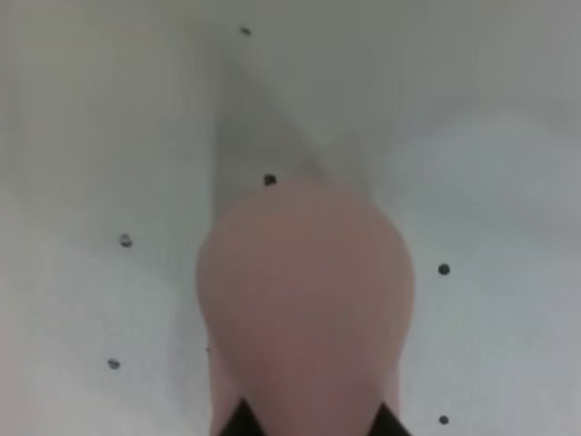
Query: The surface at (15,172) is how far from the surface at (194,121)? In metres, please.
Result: 0.040 metres
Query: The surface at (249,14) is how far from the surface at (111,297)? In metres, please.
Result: 0.069 metres
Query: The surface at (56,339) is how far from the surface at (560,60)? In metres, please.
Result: 0.124 metres
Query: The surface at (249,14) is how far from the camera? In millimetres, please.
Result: 119 millimetres
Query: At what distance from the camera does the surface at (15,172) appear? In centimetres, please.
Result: 13.1 centimetres
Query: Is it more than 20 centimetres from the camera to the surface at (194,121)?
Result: No
